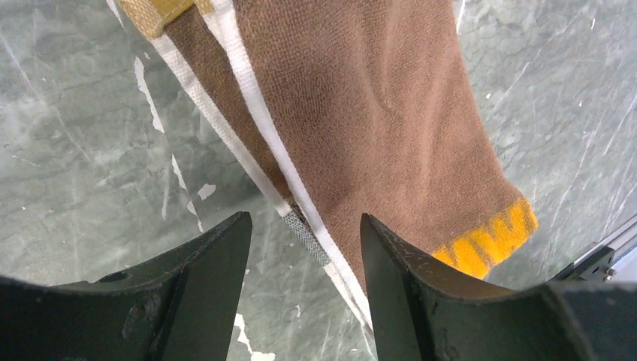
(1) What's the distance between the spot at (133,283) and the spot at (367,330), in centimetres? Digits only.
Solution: 21
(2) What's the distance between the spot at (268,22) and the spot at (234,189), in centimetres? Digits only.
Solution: 8
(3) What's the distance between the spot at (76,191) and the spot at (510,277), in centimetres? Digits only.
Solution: 37
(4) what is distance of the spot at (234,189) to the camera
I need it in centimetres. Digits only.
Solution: 16
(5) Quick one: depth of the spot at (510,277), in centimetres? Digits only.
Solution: 33
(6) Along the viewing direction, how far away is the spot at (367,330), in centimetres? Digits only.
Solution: 24
